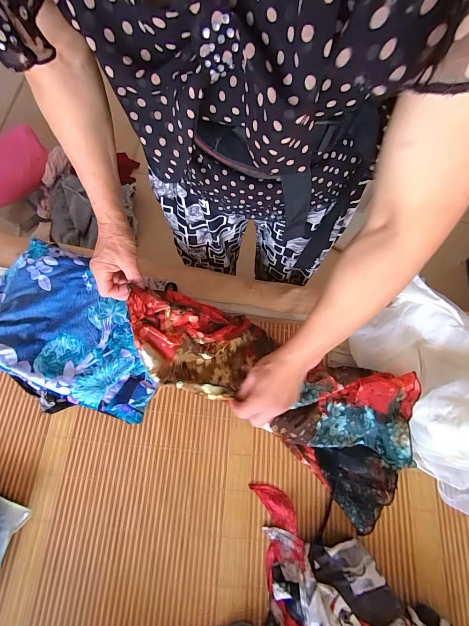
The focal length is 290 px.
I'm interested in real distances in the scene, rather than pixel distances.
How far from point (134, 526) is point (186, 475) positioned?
10.5cm

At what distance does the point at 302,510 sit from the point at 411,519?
18.0 centimetres

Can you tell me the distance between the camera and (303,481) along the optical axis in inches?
19.67

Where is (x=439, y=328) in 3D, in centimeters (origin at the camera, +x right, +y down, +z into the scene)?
(35.2, 2.7, 51.3)

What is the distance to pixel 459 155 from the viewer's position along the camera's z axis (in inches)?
6.98

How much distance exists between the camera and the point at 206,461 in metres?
0.494

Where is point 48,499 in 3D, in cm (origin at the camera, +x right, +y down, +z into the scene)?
(-29.1, 29.1, 45.8)

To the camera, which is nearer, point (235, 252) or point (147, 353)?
point (147, 353)

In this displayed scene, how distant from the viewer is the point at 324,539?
48.5cm

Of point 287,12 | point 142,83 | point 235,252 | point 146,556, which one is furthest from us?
point 235,252

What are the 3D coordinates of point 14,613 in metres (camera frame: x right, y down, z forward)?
(-0.315, 0.429, 0.421)

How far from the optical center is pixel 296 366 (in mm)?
357

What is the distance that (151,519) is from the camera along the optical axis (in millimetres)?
465

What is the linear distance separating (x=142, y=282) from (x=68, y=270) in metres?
0.188

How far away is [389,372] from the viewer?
48.2 cm

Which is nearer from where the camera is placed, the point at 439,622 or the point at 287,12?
the point at 287,12

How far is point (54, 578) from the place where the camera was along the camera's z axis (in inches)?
17.18

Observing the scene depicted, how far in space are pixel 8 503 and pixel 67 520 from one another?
89 mm

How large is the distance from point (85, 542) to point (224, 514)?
0.215 m

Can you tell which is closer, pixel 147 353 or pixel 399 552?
pixel 147 353

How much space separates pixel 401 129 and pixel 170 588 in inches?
24.52

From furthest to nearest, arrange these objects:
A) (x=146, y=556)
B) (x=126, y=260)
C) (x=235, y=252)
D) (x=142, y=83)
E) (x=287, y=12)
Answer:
(x=235, y=252) > (x=146, y=556) > (x=126, y=260) > (x=142, y=83) > (x=287, y=12)

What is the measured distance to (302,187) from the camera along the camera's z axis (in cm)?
31.7
